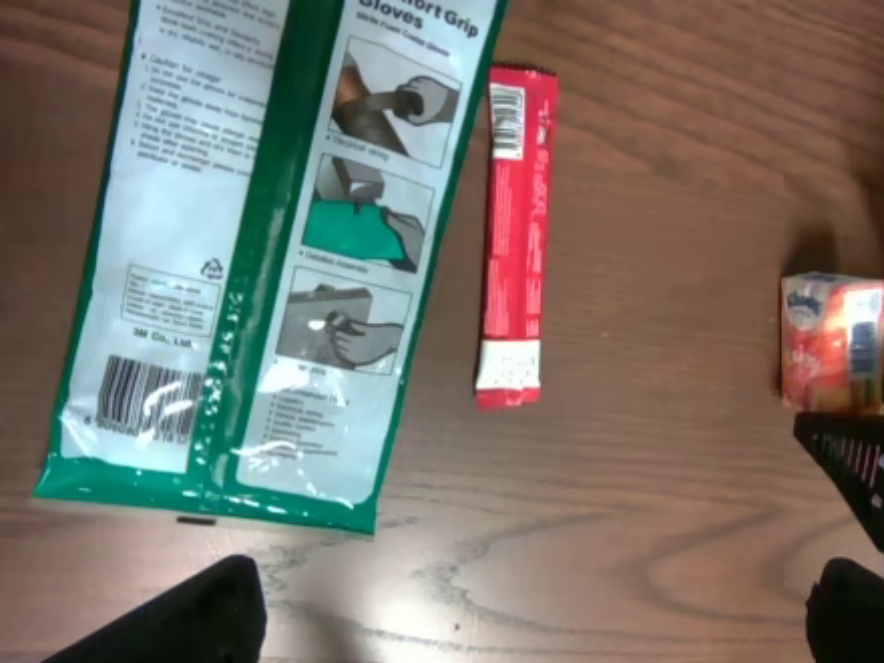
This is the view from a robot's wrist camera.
Query: Gripper vs the green packet near [296, 101] in the camera picture: move up or move down to point straight at it?
Result: up
Query: Sideways adjustment for the green packet near [296, 101]?
Result: left: 94 millimeters
Query: What's the range from the camera to the green packet near [296, 101]?
Result: around 259 millimeters
Query: need to line up on the red stick packet near [523, 87], how much each way
Result: left: 4 millimeters, up: 55 millimeters
Query: Where along the depth axis is the red stick packet near [523, 87], counting from the camera?
Result: around 293 millimeters
